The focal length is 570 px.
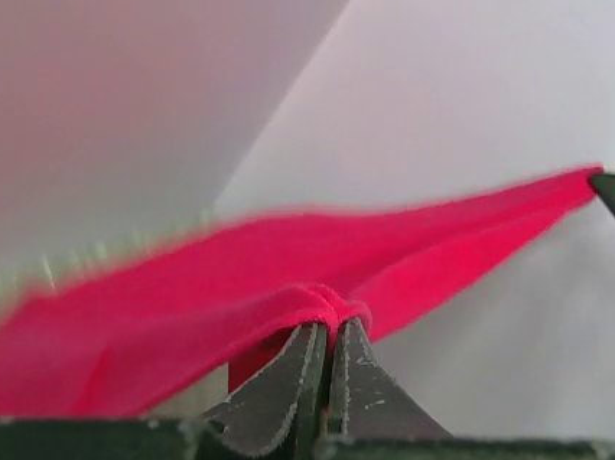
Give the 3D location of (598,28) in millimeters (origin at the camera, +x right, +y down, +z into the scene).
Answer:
(379, -264, 714)

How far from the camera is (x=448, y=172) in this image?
0.854m

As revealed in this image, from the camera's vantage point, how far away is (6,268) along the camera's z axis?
753mm

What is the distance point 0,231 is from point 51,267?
0.143 meters

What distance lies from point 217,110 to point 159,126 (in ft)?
0.341

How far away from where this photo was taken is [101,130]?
68.5 centimetres

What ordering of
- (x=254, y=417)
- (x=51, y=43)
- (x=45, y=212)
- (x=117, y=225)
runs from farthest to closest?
(x=117, y=225), (x=45, y=212), (x=51, y=43), (x=254, y=417)

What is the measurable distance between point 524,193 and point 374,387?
508 mm

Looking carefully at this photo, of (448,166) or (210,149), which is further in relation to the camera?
(210,149)

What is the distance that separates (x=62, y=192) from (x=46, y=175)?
0.048 meters

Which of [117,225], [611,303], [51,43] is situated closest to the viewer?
[51,43]

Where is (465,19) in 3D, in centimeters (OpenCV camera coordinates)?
(22.5, -29.9, 79.6)

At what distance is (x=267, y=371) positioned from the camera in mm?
102

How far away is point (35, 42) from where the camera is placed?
1.734ft

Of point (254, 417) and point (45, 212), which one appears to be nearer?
point (254, 417)

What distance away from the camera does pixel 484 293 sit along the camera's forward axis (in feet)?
2.848

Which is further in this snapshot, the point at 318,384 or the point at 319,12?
the point at 319,12

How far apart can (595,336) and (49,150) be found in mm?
763

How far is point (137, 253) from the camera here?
986mm

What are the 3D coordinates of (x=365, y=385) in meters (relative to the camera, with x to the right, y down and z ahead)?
(0.010, 0.026, 0.093)

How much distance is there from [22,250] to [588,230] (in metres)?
0.761

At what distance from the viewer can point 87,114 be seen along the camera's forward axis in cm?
64.6

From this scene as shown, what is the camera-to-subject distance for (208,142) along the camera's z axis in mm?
889
